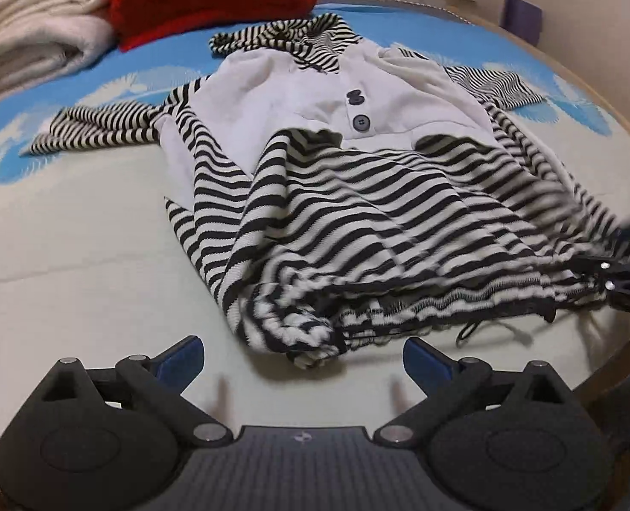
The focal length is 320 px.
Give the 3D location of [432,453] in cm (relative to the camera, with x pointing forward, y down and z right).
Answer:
(5.0, 3.9, 2.4)

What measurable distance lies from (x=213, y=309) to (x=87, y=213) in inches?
7.30

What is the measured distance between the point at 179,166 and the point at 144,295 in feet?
0.416

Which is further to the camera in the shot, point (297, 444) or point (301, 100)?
point (301, 100)

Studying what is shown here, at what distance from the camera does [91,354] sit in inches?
7.15

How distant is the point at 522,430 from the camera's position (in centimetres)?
5.1

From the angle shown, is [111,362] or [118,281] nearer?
[111,362]

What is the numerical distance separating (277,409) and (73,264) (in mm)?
219

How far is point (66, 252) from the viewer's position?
0.759 ft

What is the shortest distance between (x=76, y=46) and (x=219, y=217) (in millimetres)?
820

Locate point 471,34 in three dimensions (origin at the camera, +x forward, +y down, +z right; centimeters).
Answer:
(82.7, -79.7, 56.5)

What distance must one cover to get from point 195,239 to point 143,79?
1.522 ft

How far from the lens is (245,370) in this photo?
189 millimetres

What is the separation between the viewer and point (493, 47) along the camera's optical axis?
0.762 m

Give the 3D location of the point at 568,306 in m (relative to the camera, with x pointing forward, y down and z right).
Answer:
(0.219, 0.044, 0.234)

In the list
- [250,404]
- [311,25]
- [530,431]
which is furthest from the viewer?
[311,25]

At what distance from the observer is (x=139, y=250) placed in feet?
0.776

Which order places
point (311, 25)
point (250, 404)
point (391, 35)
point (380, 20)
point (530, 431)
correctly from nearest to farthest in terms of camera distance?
1. point (530, 431)
2. point (250, 404)
3. point (311, 25)
4. point (391, 35)
5. point (380, 20)

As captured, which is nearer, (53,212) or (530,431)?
(530,431)

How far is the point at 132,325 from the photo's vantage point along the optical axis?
198 mm

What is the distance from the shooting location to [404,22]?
0.791 m

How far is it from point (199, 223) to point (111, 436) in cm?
19.0

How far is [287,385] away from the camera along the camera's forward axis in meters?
0.186
